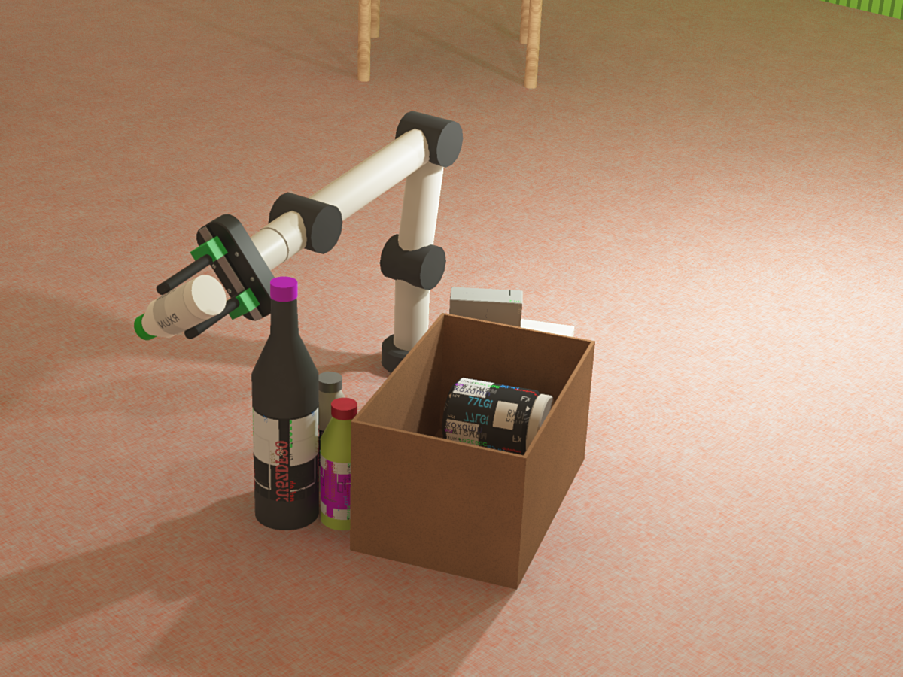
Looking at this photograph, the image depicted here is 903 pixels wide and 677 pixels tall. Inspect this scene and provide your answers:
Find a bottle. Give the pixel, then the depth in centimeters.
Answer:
[285,420], 163.8 centimeters

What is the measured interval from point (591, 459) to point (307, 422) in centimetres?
41.3

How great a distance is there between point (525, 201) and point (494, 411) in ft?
3.235

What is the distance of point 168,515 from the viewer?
172.3cm

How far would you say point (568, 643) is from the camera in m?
1.538

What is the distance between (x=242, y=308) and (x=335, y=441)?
18.9 cm

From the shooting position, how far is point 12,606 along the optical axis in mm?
1557

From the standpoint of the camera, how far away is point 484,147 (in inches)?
116.01

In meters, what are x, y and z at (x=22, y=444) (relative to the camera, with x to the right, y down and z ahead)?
(-0.544, 0.135, 1.852)

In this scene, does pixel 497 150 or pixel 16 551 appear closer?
pixel 16 551

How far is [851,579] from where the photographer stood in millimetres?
1660

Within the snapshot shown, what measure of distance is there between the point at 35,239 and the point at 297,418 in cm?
98.6

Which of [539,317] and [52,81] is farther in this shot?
[52,81]

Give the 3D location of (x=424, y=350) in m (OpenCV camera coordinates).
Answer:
(-0.034, 0.014, 1.793)

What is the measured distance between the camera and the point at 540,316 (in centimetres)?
224.9

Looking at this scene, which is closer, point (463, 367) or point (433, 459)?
point (433, 459)

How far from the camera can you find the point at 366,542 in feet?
5.450

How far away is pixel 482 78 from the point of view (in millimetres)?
3375
